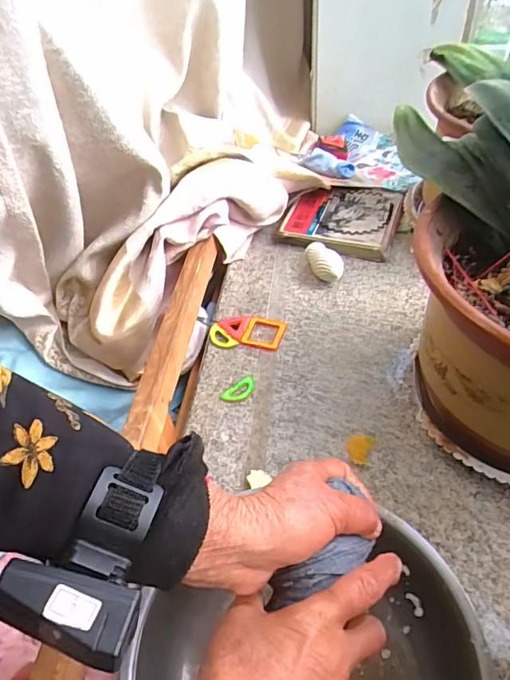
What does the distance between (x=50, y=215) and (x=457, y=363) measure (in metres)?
0.504

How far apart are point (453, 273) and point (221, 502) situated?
0.349 meters

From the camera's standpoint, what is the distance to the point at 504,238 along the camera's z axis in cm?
49.9

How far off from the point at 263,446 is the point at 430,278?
284 millimetres

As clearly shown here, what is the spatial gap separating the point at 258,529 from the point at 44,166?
0.457 metres

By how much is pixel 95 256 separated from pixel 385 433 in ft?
1.520

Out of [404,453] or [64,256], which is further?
[64,256]

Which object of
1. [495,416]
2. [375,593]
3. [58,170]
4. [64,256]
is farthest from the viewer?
[64,256]

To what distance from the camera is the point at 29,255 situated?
2.130 feet

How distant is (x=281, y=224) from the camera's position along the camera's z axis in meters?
0.869

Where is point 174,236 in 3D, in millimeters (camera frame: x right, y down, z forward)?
(-117, -150, 699)

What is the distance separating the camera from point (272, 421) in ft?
2.010

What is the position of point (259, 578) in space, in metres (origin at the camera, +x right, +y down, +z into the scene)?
(0.003, 0.145, 0.293)

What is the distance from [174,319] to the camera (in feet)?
1.974

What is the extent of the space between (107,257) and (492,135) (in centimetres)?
50.1

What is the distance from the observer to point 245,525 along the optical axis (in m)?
0.283

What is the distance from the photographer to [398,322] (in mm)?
722

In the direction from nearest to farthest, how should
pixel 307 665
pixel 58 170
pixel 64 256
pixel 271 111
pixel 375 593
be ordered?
pixel 307 665 < pixel 375 593 < pixel 58 170 < pixel 64 256 < pixel 271 111

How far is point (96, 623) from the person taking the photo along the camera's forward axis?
0.761ft

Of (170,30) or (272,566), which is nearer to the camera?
(272,566)

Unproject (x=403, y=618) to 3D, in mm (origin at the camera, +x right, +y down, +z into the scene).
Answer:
(111, 208, 360)

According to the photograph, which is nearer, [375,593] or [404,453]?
[375,593]

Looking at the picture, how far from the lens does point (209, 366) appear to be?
2.244 ft
